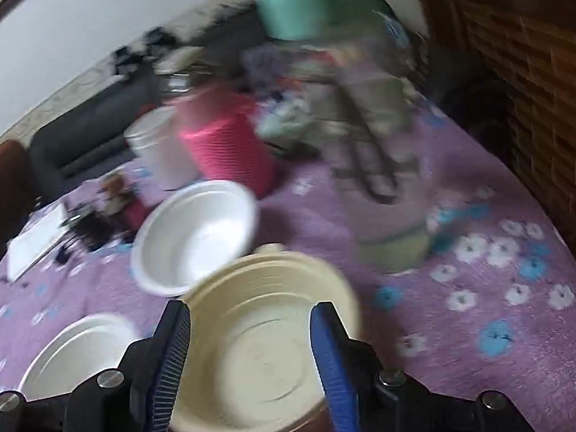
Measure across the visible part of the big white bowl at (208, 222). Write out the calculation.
Real size ~ 13.6 cm
Opposite edges: (132, 273), (253, 195)
Size in pixels = sqrt((253 - 132)**2 + (273 - 195)**2) = 144 px
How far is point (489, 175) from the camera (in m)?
0.273
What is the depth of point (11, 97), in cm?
164.1
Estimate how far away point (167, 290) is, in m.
0.296
